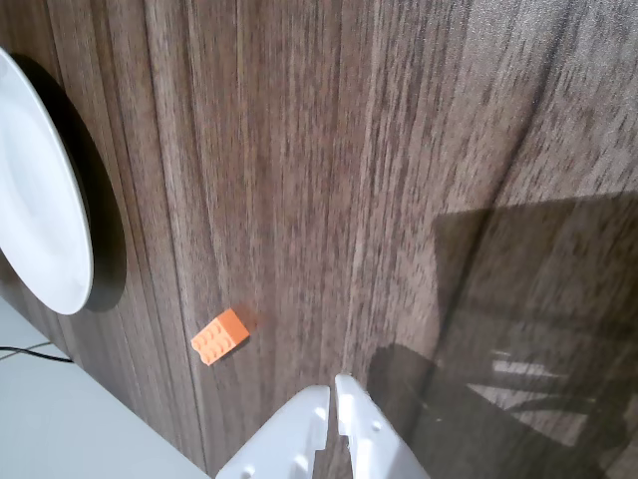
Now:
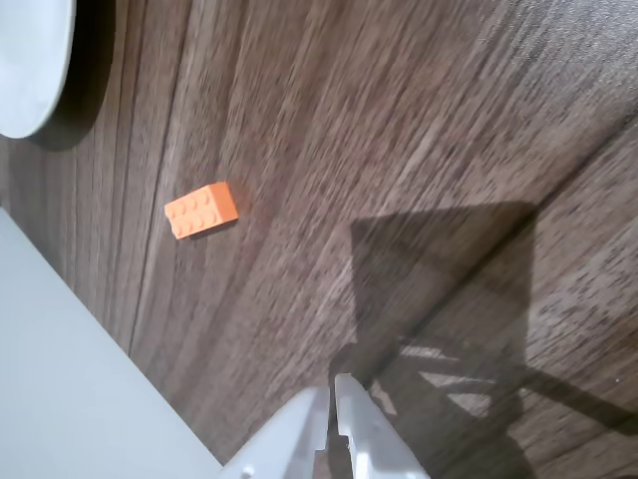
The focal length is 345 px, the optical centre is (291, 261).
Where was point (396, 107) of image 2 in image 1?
[328, 225]
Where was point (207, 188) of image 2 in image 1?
[217, 319]
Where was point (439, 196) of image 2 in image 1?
[389, 284]
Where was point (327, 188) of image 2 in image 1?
[305, 296]
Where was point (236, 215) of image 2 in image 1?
[247, 332]
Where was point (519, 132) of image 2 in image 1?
[423, 223]
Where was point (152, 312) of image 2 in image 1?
[211, 430]
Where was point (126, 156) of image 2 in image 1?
[154, 304]
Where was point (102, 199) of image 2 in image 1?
[147, 341]
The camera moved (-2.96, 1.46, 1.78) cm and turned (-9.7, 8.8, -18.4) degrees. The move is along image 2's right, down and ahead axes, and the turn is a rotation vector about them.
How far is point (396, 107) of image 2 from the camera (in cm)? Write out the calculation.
In image 1: (328, 225)
Lens distortion: small
With the camera's turn undone = (328, 225) rotated by (9.7, -8.8, 18.4) degrees = (295, 171)
Shift in x = 295 − 396 = -101 px
Pixels from centre = 295 − 291 = 4 px
Depth = (focal length × move right − pixels from centre × move ahead) / shift = (345 × (-2.96) − 4 × 1.78) / (-101) = (-1021.2 − 7.12) / (-101) = -1028.32 / (-101) = 10.2 cm
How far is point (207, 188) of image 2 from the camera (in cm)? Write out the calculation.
In image 1: (217, 319)
Lens distortion: small
With the camera's turn undone = (217, 319) rotated by (9.7, -8.8, 18.4) degrees = (155, 226)
Shift in x = 155 − 207 = -52 px
Pixels from centre = 155 − 291 = -136 px
Depth = (focal length × move right − pixels from centre × move ahead) / shift = (345 × (-2.96) − (-136) × 1.78) / (-52) = (-1021.2 − (-242.08)) / (-52) = -779.12 / (-52) = 15.0 cm
